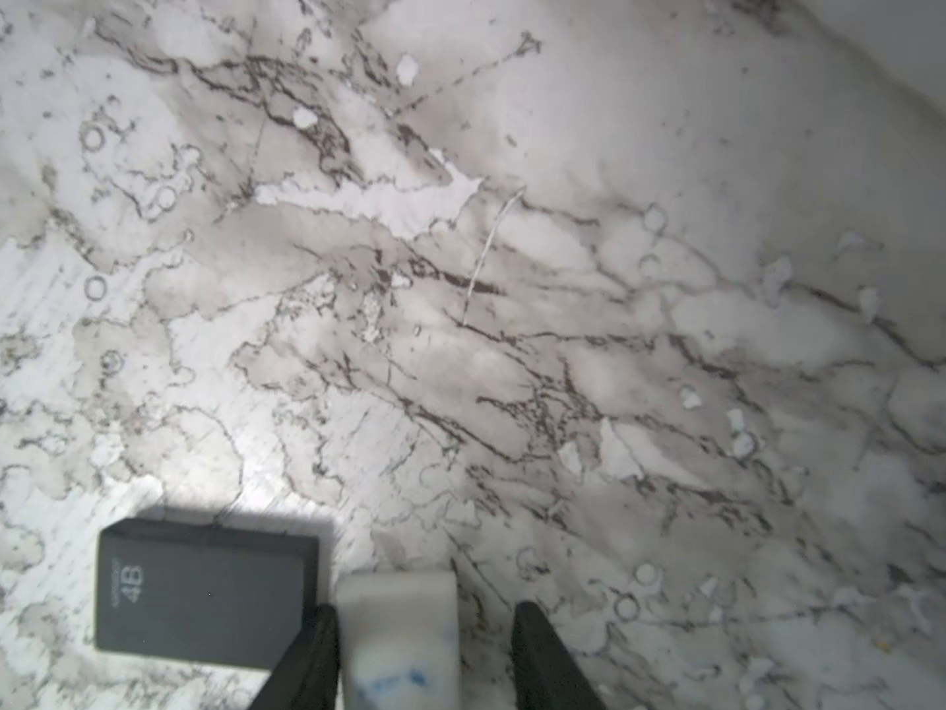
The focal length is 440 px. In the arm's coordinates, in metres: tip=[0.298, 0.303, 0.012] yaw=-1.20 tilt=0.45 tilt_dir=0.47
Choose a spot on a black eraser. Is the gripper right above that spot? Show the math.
Black eraser: at (203, 592)
Where the gripper would land: (430, 636)
Error right in the image ~ -0.046 m
Error up in the image ~ 0.011 m
Image right, in the arm's axes = (cos(yaw), sin(yaw)) = (cos(-1.20), sin(-1.20)) = (0.362, -0.932)
Image up, in the arm's axes = (-sin(yaw), cos(yaw)) = (0.932, 0.362)
Move = error right * image right + error up * image up = -0.046 * (0.362, -0.932) + 0.011 * (0.932, 0.362) = (-0.006, 0.047) m
Goal = tip + move = (0.298, 0.303) + (-0.006, 0.047) = (0.292, 0.350) m
Length of the move = sqrt((-0.006)**2 + 0.047**2) = 0.047 m
Lined up (within 0.02 m)? 0.047 >= 0.02, so no
